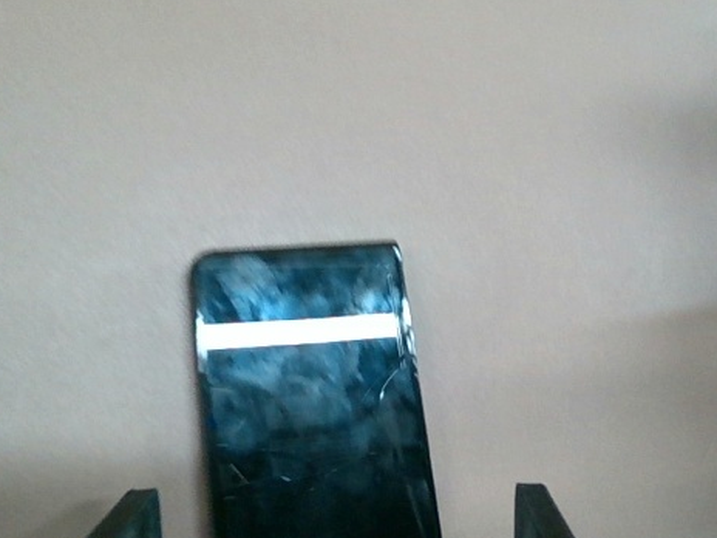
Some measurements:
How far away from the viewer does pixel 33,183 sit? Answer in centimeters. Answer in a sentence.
The depth of pixel 33,183 is 18 centimeters.

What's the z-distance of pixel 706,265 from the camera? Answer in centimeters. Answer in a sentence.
The camera sees pixel 706,265 at a depth of 27 centimeters.

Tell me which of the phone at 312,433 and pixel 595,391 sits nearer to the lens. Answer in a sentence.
Of the phone at 312,433 and pixel 595,391, the lower depth value goes to the phone at 312,433.

